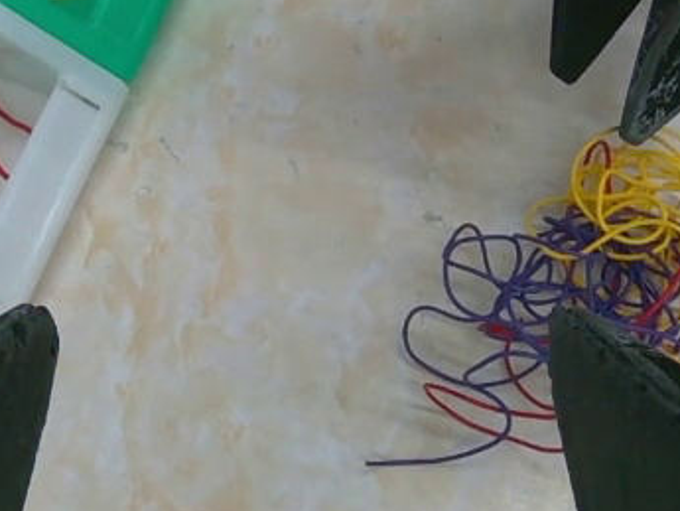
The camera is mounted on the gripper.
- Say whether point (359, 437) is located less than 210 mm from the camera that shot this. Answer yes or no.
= no
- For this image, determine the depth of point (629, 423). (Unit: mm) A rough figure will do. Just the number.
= 115
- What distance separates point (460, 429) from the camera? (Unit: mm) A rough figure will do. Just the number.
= 346
